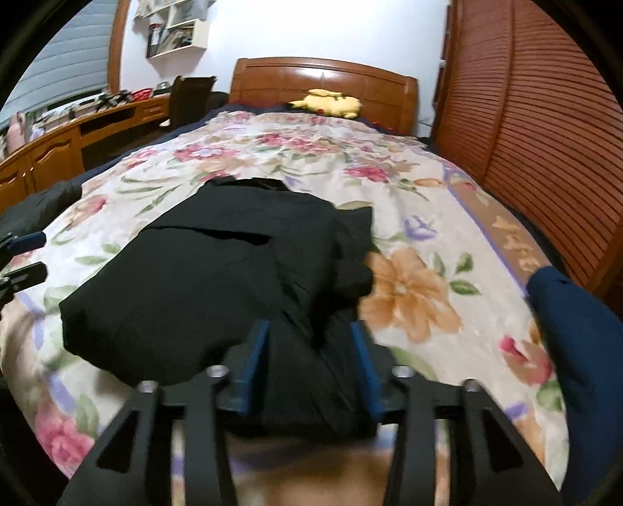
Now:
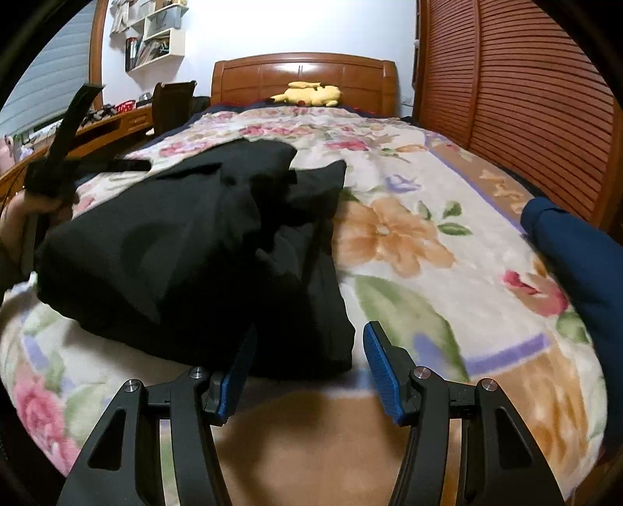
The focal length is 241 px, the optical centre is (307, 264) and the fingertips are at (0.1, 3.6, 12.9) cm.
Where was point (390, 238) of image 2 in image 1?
[407, 299]
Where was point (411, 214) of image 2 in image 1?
[427, 269]
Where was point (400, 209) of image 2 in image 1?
[417, 263]
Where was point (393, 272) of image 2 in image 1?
[407, 339]
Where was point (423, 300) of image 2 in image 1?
[429, 369]
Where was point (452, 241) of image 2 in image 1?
[461, 303]
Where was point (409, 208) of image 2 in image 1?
[426, 261]
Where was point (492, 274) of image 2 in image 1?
[492, 342]
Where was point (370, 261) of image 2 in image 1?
[388, 327]
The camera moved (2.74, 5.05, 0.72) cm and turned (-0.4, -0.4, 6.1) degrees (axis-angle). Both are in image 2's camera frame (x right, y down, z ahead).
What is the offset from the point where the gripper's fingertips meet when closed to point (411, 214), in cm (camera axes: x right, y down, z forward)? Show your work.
In image 1: (427, 269)
Lens distortion: too large to triangulate
Depth by eye ≈ 27.4 cm
Right of the camera ≈ 12.8 cm
Down from the camera ≈ -6.1 cm
Offset = (right, down, depth) - fingertips = (12.8, -6.1, 27.4) - (0.1, 3.6, 12.9) = (12.7, -9.7, 14.5) cm
If I closed now, would that point be between the fingertips? no
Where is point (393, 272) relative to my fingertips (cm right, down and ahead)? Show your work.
In image 1: (407, 339)
Lens distortion: too large to triangulate
Depth by eye ≈ 18.7 cm
Right of the camera ≈ 7.0 cm
Down from the camera ≈ 0.6 cm
Offset = (right, down, depth) - fingertips = (7.0, 0.6, 18.7) - (0.1, 3.6, 12.9) = (6.9, -3.0, 5.8) cm
If I closed now, would that point be between the fingertips? no
